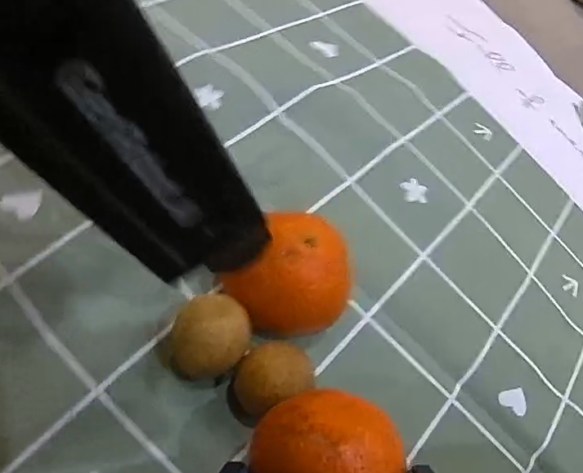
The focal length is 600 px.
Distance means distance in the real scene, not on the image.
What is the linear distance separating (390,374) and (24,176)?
0.160 m

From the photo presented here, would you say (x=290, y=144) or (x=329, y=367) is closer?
(x=329, y=367)

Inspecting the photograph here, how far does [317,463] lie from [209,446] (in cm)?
7.1

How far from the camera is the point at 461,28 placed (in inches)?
17.08

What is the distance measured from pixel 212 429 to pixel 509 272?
0.176 metres

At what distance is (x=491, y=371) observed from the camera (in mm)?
253

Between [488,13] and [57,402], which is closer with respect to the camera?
[57,402]

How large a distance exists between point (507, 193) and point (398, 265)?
4.31 inches

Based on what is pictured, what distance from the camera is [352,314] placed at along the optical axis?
0.241 m

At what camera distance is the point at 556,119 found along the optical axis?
0.418 m

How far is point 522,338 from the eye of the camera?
272 mm

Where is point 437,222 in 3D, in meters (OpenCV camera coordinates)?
(0.070, -0.008, 0.292)

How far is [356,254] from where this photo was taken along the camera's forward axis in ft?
0.848

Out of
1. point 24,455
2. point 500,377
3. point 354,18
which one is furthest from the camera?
point 354,18

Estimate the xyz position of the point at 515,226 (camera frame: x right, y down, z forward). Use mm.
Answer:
(121, -8, 319)

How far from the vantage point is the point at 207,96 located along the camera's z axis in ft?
0.903

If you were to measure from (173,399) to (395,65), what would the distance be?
0.249 metres

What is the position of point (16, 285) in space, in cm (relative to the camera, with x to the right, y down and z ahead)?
(-9.2, 1.4, 19.2)

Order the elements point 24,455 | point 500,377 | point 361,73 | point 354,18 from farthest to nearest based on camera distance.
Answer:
point 354,18
point 361,73
point 500,377
point 24,455

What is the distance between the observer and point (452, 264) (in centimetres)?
28.0

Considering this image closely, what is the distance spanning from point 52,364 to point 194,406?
0.049m

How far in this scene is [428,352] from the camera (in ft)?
0.804

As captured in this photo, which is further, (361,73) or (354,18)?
(354,18)
